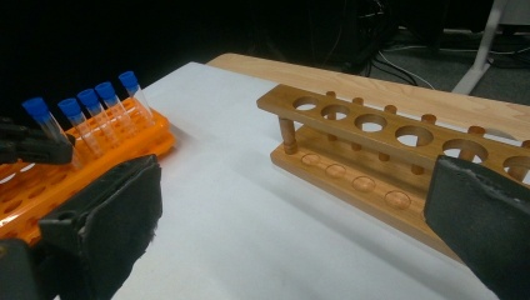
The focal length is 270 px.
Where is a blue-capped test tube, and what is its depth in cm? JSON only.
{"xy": [69, 105], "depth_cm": 26.7}
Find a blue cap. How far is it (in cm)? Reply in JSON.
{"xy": [35, 106], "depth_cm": 25.5}
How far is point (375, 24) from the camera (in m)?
1.67
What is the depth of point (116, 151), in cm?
31.2
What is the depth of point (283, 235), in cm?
24.1
